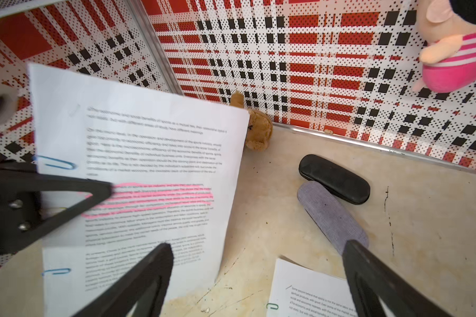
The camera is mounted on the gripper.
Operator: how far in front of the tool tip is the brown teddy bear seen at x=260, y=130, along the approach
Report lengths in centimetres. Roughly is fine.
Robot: approx. 41 cm
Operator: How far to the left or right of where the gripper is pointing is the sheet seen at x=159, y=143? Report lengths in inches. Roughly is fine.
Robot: left by 4 in
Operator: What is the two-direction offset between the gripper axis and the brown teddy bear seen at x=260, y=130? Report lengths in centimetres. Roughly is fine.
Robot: right by 1 cm / down by 7 cm
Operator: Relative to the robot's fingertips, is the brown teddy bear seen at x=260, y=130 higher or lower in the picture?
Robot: higher
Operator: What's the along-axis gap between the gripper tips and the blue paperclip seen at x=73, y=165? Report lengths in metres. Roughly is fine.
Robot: approx. 0.09 m
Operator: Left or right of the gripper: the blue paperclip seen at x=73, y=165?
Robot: left
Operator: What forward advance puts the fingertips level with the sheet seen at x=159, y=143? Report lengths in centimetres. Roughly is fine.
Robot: approx. 12 cm
